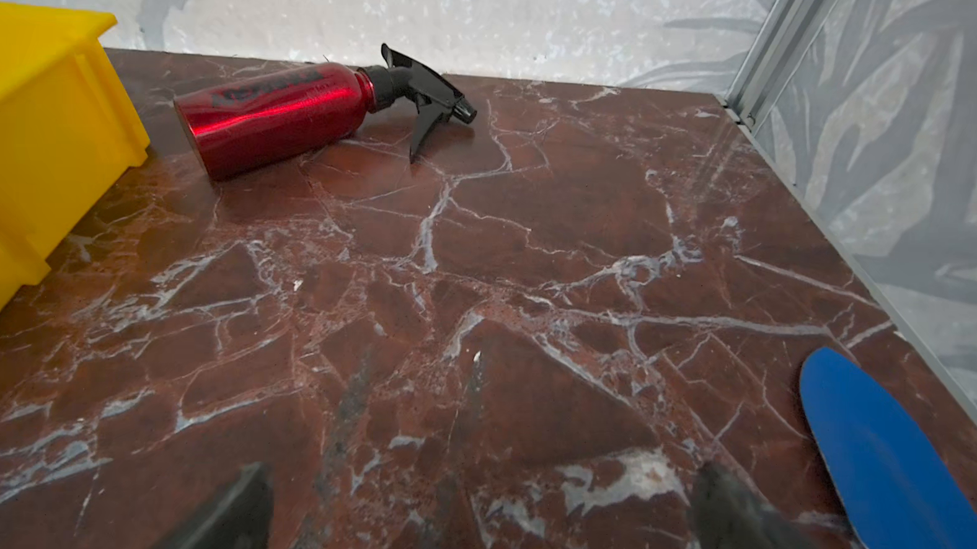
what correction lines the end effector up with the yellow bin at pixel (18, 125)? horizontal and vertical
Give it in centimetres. left 20.6 centimetres, then up 4.6 centimetres
